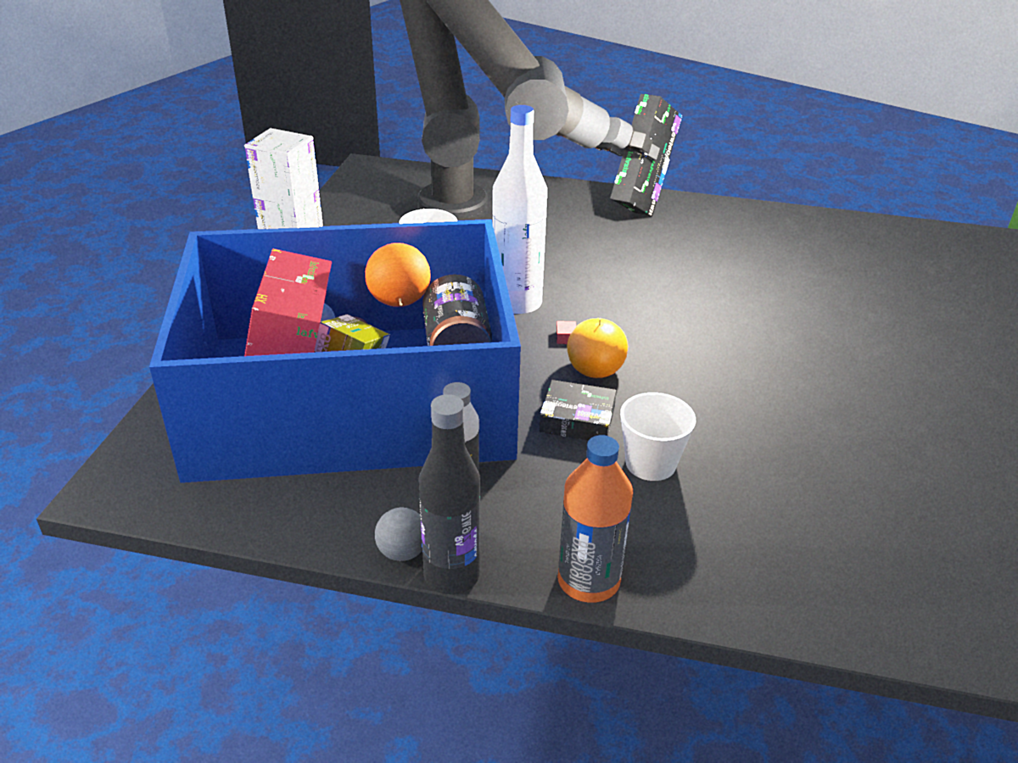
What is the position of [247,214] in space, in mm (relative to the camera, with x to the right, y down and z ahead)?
(-868, -555, 3112)

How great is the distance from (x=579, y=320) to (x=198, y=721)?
0.968 meters

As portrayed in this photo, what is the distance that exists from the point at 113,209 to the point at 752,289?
2.400m

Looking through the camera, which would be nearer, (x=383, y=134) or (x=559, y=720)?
(x=559, y=720)

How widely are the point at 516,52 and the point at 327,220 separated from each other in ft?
1.497

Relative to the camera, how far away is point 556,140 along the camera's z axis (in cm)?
364.1

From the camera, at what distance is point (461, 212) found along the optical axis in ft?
5.225

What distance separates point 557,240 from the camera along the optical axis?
158.6cm

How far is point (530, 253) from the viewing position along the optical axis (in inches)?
53.04

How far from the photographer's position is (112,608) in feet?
5.968

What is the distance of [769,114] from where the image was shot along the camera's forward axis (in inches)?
153.16

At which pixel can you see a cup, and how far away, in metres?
[656,424], 1.152 metres

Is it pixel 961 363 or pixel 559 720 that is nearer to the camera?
pixel 961 363

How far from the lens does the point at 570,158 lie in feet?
11.524

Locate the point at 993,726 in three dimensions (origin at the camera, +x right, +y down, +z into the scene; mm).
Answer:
(853, 608, 1651)

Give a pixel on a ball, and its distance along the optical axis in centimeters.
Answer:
(399, 534), 98.0 centimeters

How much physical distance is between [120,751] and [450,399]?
111.3 centimetres

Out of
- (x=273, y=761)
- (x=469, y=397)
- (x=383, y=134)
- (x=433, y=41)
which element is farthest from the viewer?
(x=383, y=134)

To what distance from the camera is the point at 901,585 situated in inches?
39.46
